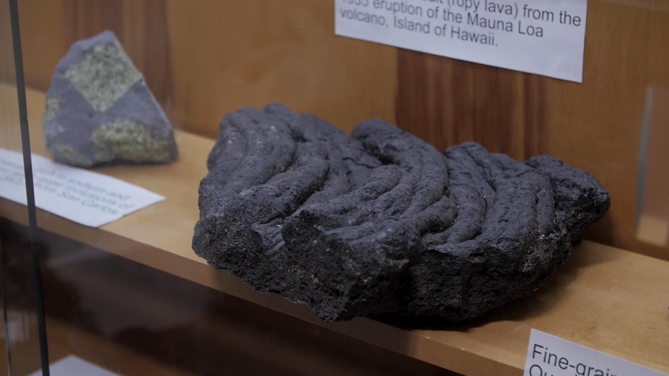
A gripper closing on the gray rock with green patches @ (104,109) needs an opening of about 3 in.
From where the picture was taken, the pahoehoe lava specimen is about 19 in away.
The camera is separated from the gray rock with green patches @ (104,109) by 26 in.
